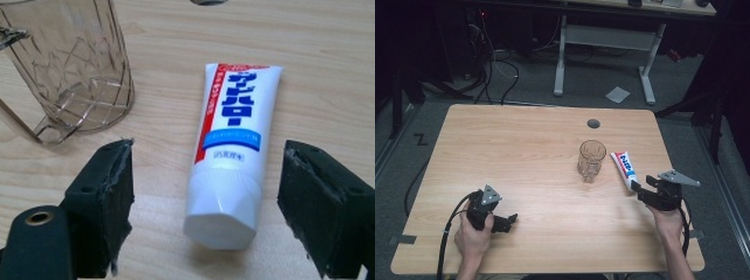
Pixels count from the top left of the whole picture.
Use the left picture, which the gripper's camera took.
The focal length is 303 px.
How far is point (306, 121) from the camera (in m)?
0.213
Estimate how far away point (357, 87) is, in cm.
22.9
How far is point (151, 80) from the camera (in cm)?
25.9
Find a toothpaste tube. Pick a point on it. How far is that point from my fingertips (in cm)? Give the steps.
Where the fingertips would meet: at (206, 175), depth ≈ 11.2 cm
Toothpaste tube: at (228, 165), depth ≈ 14.8 cm
Forward = object depth - fingertip depth = 14.8 - 11.2 = 3.6 cm
Right of the fingertips ≈ 1.4 cm
Down from the fingertips ≈ -0.2 cm
Straight-line distance = √(forward² + right² + down²) = √(3.6² + 1.4² + (-0.2)²) = 3.9 cm
